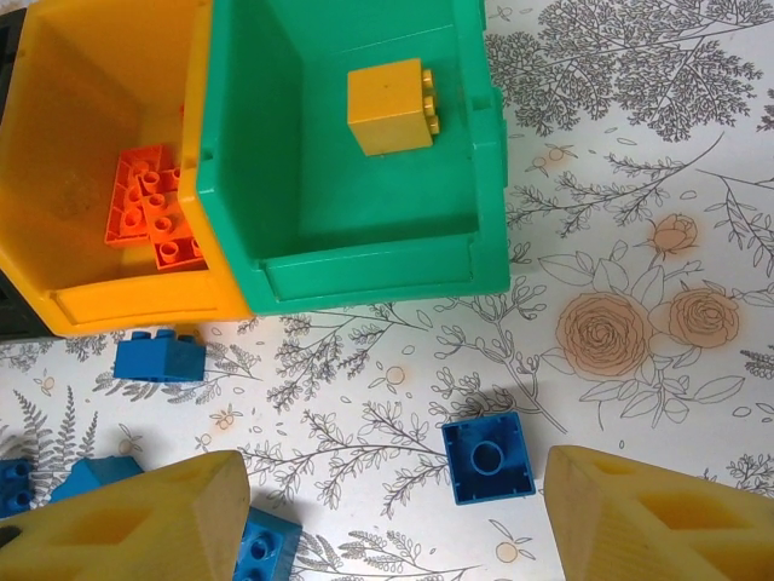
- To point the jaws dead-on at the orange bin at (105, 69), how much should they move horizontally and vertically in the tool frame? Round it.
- left 18 centimeters / up 7 centimeters
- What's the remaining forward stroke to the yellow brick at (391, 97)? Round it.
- 18 centimeters
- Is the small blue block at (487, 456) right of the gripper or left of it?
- right
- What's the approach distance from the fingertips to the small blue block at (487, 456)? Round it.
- 8 centimeters
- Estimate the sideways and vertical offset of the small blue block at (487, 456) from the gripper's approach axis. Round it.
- right 4 centimeters / down 7 centimeters
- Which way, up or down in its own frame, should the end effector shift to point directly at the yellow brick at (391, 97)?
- up
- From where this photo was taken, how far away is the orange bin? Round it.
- 29 centimeters
